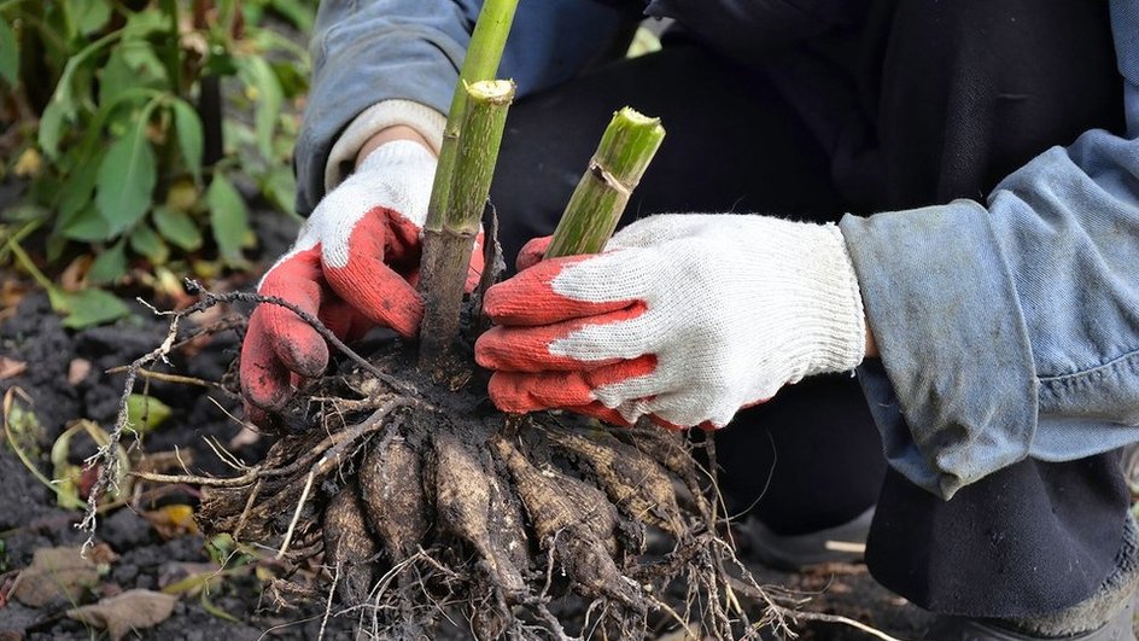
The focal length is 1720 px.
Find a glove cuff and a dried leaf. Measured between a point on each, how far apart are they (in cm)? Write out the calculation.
Glove cuff: at (833, 304), depth ≈ 83.2 cm
Dried leaf: at (56, 576), depth ≈ 97.8 cm
Difference in the image plane ≈ 44.6 cm
Depth difference = 97.8 - 83.2 = 14.6 cm
Distance = √(difference in the image plane² + depth difference²) = √(44.6² + 14.6²) = 46.9 cm
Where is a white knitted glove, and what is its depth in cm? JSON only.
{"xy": [675, 320], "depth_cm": 80.2}
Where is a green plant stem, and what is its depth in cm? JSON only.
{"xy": [461, 217], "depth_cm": 83.7}
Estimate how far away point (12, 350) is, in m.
1.166
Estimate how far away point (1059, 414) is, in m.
0.839
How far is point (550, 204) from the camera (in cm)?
106.7
